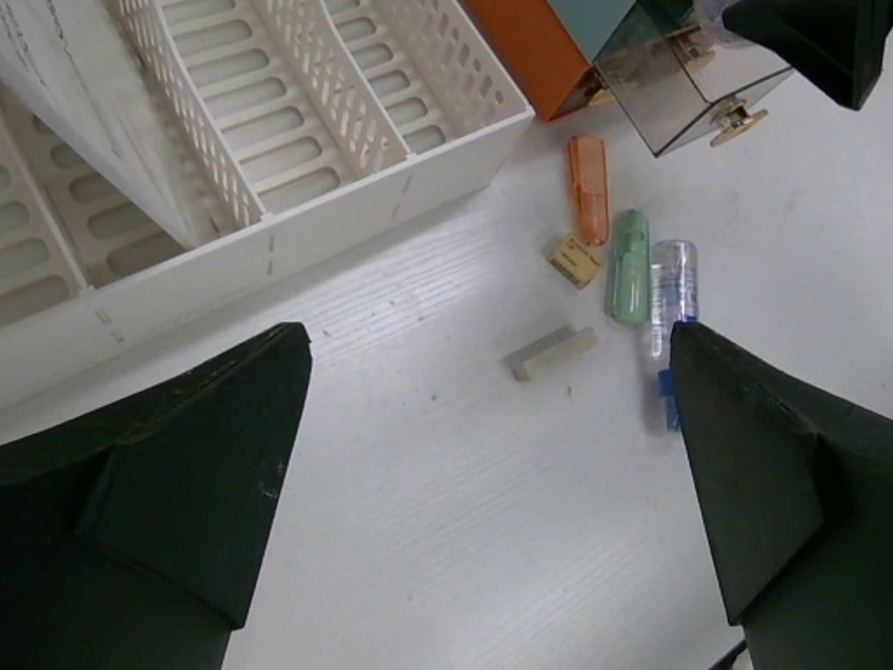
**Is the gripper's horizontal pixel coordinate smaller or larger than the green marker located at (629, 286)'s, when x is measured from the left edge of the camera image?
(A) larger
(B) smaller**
B

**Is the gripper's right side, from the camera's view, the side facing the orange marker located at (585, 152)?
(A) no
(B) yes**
B

